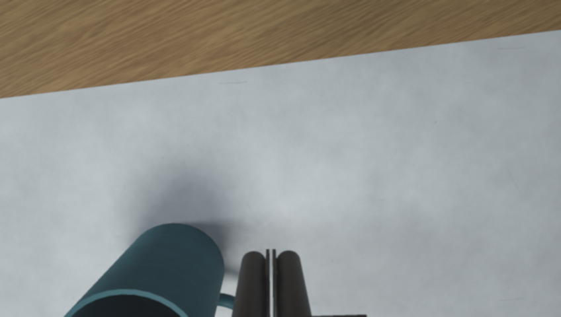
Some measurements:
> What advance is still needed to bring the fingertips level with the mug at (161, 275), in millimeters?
About 71 millimeters.
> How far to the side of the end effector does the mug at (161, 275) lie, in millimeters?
Left by 65 millimeters.
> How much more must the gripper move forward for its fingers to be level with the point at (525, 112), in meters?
About 0.154 meters.
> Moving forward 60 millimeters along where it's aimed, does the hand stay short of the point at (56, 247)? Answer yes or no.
Yes.
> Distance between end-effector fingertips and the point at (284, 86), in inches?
About 6.7 inches.
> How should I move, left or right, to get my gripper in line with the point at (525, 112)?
Right.
